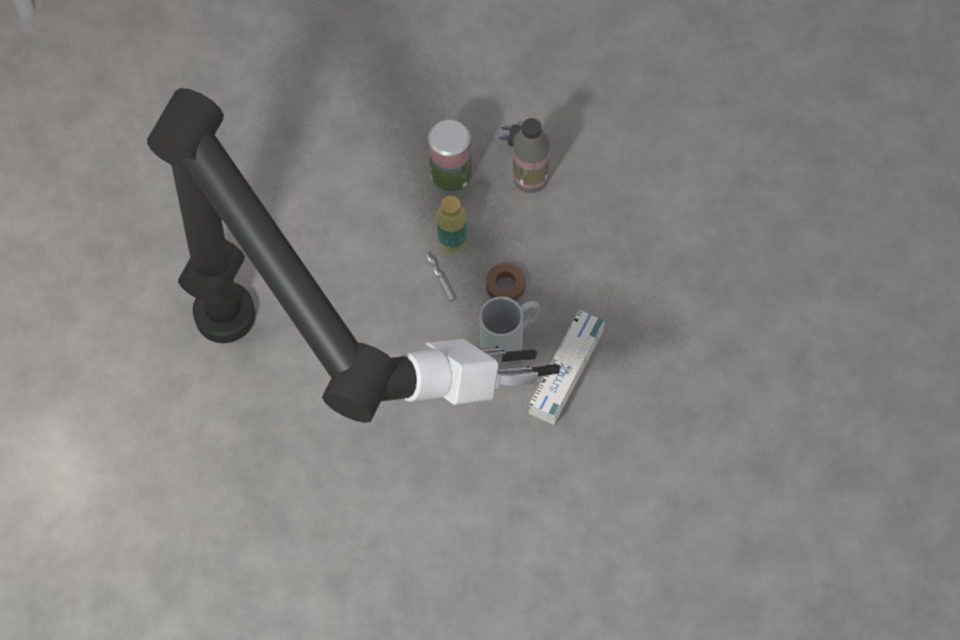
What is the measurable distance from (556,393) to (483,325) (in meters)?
0.15

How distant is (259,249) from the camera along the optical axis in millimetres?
2576

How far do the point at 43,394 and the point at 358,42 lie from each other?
79.1cm

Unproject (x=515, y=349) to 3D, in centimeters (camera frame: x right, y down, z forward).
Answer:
(5.4, 4.5, 306.7)

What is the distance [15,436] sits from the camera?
3055 millimetres

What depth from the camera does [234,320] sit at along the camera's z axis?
3.10m

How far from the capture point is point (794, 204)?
3.21m

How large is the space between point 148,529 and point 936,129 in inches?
55.55

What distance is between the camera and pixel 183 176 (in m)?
2.67

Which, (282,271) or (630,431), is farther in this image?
(630,431)

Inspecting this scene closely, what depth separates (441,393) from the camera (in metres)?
2.64

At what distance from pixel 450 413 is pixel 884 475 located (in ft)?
2.16

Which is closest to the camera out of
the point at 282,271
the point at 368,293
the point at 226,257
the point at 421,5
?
the point at 282,271

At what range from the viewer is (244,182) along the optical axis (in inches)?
102.06

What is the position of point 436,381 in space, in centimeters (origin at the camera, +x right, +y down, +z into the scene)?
(-5.7, 8.0, 262.6)

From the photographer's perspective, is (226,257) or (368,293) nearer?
(226,257)

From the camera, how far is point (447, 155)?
3122 millimetres

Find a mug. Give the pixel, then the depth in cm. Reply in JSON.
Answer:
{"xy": [504, 323], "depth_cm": 311.0}
